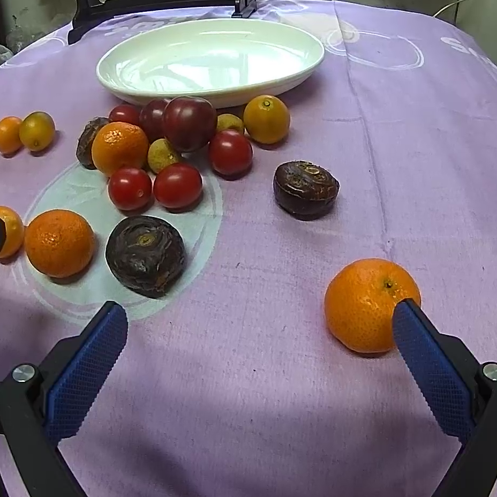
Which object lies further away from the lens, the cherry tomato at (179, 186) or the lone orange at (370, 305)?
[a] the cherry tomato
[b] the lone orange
a
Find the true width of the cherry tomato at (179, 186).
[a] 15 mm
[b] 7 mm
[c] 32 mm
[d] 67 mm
c
